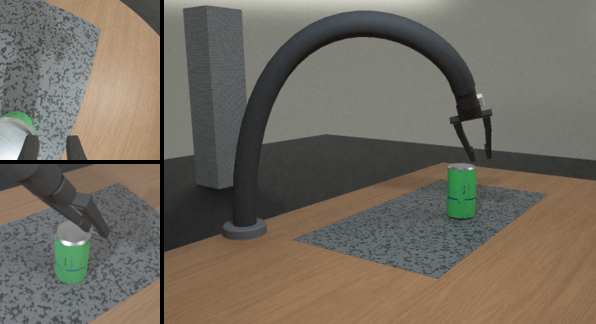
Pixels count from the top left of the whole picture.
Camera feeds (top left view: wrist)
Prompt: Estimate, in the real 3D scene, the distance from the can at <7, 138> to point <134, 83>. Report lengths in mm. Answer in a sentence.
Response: Measured point to point, the can at <7, 138> and point <134, 83> are 369 millimetres apart.

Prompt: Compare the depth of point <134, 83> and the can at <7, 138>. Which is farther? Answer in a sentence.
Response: Seen from the camera, of point <134, 83> and the can at <7, 138> the further one is point <134, 83>.

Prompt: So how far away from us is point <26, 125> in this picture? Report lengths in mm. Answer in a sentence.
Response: From the look of it, point <26, 125> is 112 millimetres from the camera.

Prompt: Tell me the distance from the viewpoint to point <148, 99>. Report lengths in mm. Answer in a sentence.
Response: Point <148, 99> sits 391 millimetres from the camera.

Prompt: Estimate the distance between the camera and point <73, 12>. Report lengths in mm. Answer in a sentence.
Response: Along the camera's viewing axis, point <73, 12> is 324 millimetres out.

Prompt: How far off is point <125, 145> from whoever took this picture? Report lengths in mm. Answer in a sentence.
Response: The estimated depth of point <125, 145> from the camera is 313 millimetres.

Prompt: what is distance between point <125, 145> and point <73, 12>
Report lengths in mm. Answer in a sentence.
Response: The vector from point <125, 145> to point <73, 12> has a length of 416 millimetres.

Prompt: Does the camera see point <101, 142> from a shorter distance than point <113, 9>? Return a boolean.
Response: true

